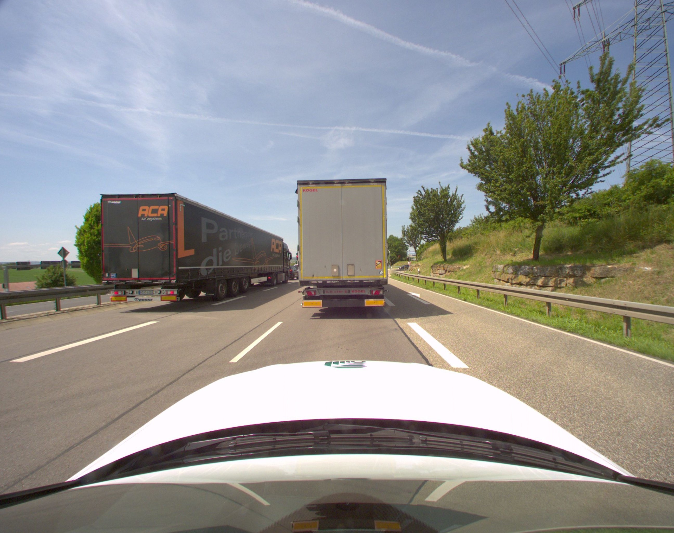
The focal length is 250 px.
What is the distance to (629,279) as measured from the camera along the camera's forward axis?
7.96 metres

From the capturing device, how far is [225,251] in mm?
11734

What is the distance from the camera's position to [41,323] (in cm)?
716

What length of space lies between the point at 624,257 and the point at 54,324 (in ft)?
60.4

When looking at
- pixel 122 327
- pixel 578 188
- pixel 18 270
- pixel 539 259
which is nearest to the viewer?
pixel 122 327

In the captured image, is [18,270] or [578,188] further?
[18,270]

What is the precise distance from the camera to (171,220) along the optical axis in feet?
26.4

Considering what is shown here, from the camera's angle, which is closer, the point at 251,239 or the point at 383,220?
the point at 383,220

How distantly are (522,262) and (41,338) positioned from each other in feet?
54.7

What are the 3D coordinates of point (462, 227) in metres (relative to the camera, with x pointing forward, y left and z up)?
(30.29, -14.55, 4.41)

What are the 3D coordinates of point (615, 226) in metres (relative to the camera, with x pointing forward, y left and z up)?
(10.47, -11.36, 1.58)

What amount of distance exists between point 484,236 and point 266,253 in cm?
1739

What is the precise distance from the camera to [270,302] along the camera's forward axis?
10.8 meters

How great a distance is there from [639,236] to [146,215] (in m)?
17.6

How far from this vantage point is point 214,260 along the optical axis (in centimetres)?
1077

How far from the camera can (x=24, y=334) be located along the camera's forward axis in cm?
591

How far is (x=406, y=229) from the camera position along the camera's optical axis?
3480 centimetres

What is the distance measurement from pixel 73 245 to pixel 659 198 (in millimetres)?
43002

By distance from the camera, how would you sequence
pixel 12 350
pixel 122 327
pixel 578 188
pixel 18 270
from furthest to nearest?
pixel 18 270, pixel 578 188, pixel 122 327, pixel 12 350

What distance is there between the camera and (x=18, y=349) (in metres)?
4.79

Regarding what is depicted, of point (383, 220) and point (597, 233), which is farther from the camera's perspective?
point (597, 233)

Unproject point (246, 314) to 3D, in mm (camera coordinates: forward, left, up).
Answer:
(8204, 3114, -1585)

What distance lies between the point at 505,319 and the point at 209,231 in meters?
11.0
